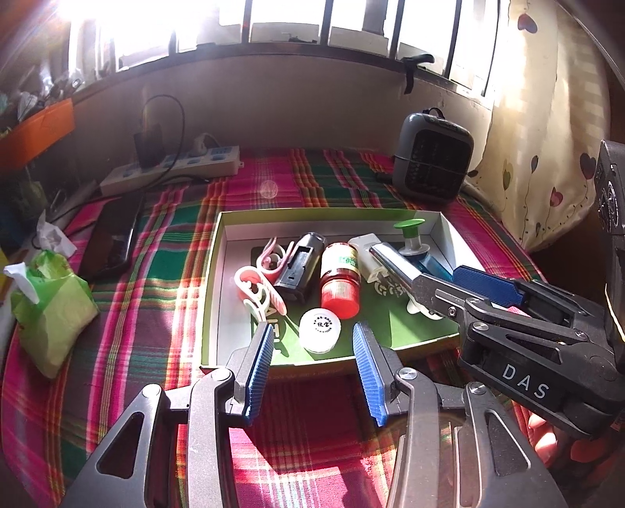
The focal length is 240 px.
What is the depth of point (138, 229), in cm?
23.6
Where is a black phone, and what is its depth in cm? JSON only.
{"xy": [109, 249], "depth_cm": 19.7}
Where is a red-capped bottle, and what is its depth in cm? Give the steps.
Pixel: (339, 260)
Endpoints: (320, 280), (359, 280)
Size in the image = 359 − 320 = 39 px
Real size ≈ 2.9 cm
Depth = focal length × real size / size in the image = 240 × 2.9 / 39 = 17.8 cm
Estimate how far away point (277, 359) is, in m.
0.15
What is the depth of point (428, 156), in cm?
28.3
